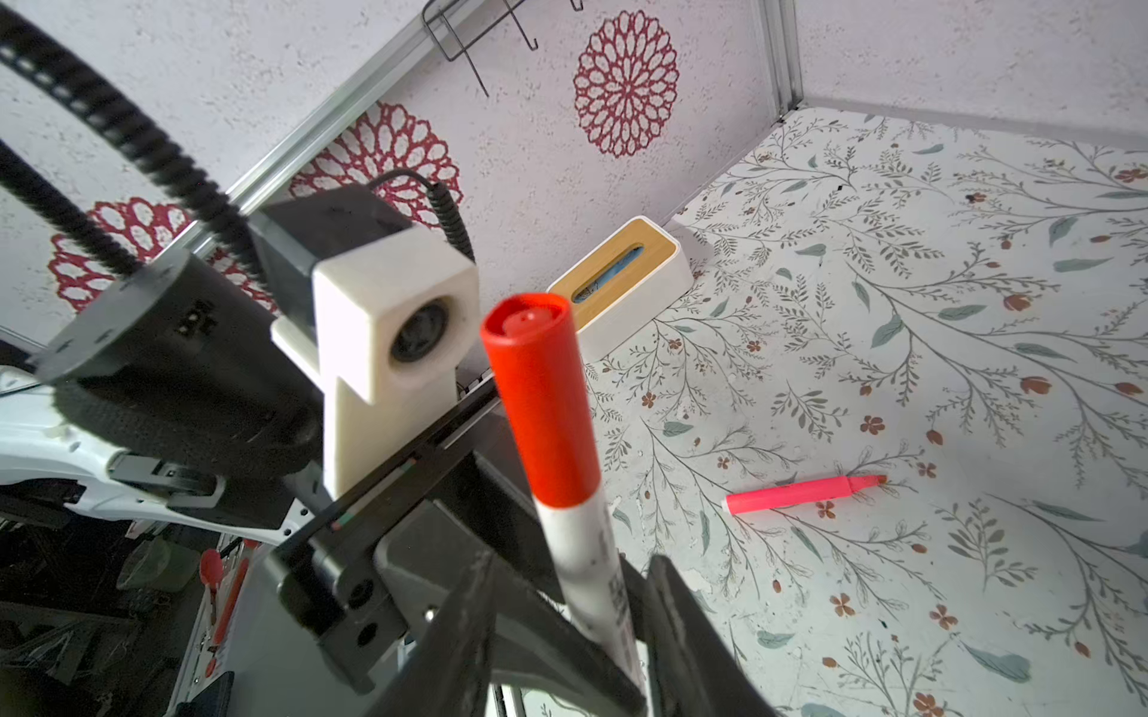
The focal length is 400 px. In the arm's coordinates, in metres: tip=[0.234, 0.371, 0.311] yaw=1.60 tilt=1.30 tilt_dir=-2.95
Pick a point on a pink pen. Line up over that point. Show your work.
Pink pen: pixel (800, 496)
Spot straight below the gripper: (565, 577)
Error right in the image ≈ 0.058 m
Error up in the image ≈ 0.118 m
Image right, in the arm's axes = (cos(yaw), sin(yaw)) = (cos(1.60), sin(1.60)) = (-0.029, 1.000)
Image up, in the arm's axes = (-sin(yaw), cos(yaw)) = (-1.000, -0.029)
Move = error right × image right + error up × image up = 0.058 × (-0.029, 1.000) + 0.118 × (-1.000, -0.029) = (-0.120, 0.055) m
Target = tip + move = (0.234, 0.371) + (-0.120, 0.055) = (0.114, 0.426) m
Length of the move = √((-0.120)² + 0.055²) = 0.132 m
Lined up before moving (within 0.02 m)? 0.132 ≥ 0.02, so no
